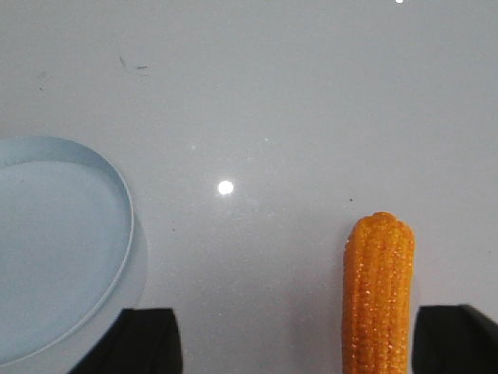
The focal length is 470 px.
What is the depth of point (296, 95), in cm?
42.4
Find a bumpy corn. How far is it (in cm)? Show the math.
Location: (380, 248)
Edge pixels: (342, 320), (408, 324)
Span in the image = sqrt((408 - 342)^2 + (324 - 320)^2) = 66 px
Actual span ≈ 4.0 cm
Distance = focal length * actual span / span in the image = 470 * 4.0 / 66 = 28.5 cm
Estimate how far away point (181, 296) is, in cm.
33.8
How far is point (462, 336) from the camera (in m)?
0.097
